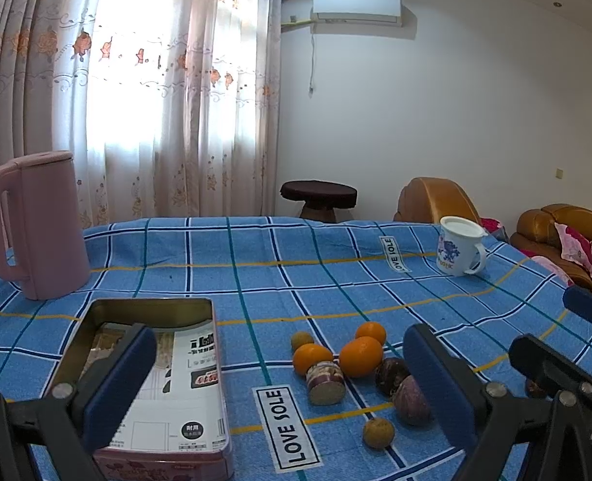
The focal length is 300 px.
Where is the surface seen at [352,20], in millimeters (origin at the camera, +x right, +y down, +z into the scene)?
(542, -1980, 2116)

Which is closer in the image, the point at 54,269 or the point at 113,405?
the point at 113,405

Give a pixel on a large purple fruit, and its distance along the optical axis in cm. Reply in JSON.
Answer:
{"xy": [411, 400], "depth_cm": 20.9}

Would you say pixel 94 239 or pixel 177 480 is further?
pixel 94 239

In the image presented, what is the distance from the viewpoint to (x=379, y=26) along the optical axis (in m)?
2.089

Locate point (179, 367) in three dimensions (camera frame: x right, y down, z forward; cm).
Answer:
(-11.7, 13.0, 26.7)

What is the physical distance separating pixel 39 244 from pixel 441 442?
538mm

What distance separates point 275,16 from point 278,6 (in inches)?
5.58

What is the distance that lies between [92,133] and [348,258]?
3.451 ft

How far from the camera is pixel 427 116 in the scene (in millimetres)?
2267

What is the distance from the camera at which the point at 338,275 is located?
0.499 metres

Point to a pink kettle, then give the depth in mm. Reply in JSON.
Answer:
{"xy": [37, 225], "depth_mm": 300}

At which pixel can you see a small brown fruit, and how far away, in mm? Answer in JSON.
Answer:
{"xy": [378, 433], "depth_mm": 195}

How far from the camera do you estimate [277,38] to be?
2.163m

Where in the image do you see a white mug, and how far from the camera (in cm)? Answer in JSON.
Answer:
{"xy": [460, 246], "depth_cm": 50.9}

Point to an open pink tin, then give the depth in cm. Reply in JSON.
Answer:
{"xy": [163, 456], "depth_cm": 13.7}

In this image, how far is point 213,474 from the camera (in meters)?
0.152

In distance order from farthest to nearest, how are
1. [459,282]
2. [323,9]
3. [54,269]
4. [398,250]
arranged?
[323,9], [398,250], [459,282], [54,269]

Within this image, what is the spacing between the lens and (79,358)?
22.8 centimetres

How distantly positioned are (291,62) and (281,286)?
8.541ft

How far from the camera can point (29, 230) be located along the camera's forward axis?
0.293m

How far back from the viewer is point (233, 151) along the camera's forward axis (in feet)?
6.825
